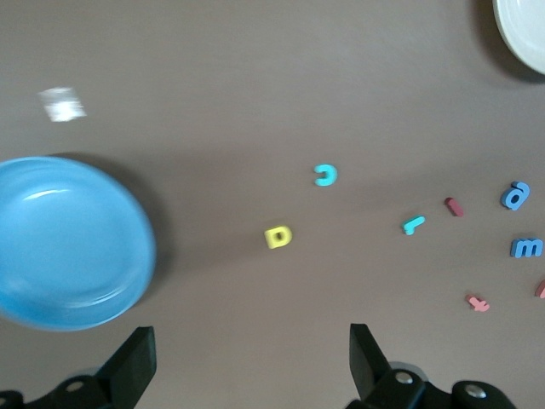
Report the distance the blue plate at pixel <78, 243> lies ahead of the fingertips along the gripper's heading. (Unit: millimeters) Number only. 207
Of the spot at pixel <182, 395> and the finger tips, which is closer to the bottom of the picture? The spot at pixel <182, 395>.
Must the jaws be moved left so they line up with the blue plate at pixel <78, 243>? Yes.
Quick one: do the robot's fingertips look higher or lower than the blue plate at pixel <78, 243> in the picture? Lower.
